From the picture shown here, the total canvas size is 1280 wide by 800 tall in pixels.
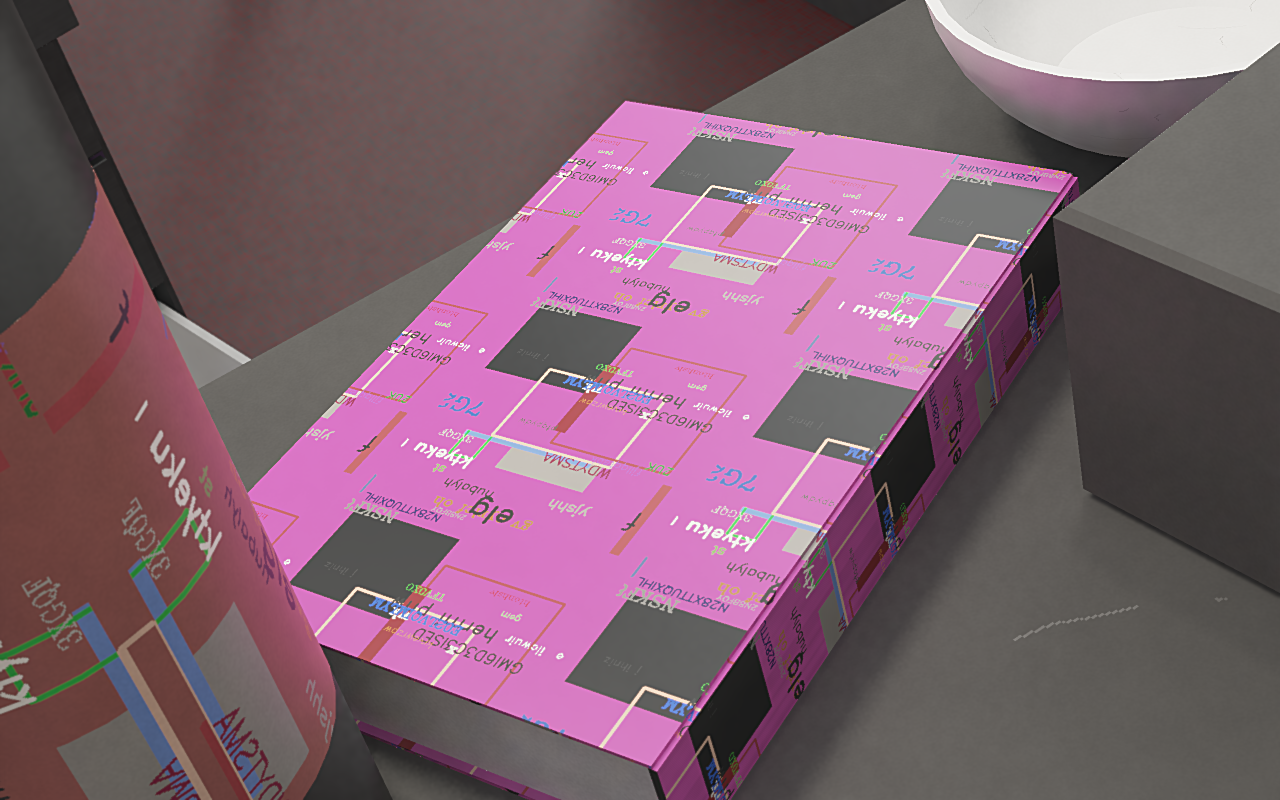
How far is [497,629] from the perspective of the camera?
384 millimetres

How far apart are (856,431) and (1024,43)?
0.17m

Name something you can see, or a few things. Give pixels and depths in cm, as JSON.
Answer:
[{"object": "book", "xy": [659, 447], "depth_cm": 41.4}]

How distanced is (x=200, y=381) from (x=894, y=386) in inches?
60.64

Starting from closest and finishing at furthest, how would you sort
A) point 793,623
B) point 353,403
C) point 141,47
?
point 793,623 < point 353,403 < point 141,47

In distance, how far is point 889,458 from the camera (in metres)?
0.40

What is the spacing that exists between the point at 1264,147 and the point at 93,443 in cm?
21.3

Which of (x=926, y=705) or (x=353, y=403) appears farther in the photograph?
(x=353, y=403)

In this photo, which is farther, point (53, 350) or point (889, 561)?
point (889, 561)

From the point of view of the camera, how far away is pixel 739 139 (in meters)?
0.49

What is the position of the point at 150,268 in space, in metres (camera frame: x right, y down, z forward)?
(-0.434, -0.117, 1.802)

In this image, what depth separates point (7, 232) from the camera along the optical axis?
0.884 ft

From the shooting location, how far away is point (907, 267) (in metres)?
0.44

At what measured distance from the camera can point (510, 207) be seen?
2.06 metres

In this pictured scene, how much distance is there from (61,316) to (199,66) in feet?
7.34

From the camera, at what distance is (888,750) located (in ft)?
1.24

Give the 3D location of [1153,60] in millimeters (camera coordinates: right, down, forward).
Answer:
(131, -87, 520)

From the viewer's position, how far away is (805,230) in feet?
1.50
